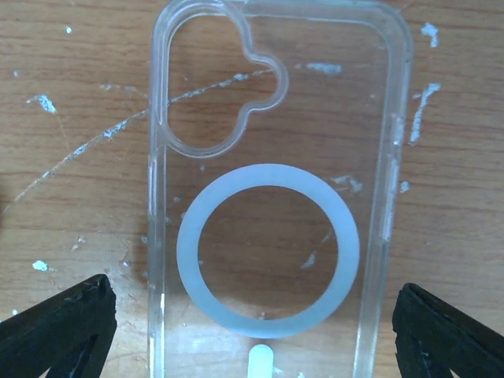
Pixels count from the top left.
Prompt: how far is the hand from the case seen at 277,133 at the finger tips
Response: 2.0 in

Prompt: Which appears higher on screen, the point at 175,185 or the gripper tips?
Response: the point at 175,185

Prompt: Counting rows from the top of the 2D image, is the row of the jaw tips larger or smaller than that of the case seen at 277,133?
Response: larger

